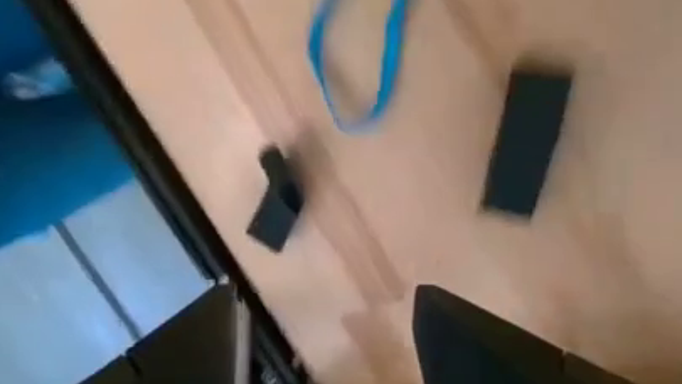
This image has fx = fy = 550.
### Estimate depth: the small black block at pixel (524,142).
0.192 metres

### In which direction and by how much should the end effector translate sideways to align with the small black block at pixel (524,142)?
right 0.075 metres

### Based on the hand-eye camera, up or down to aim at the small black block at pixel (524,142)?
up

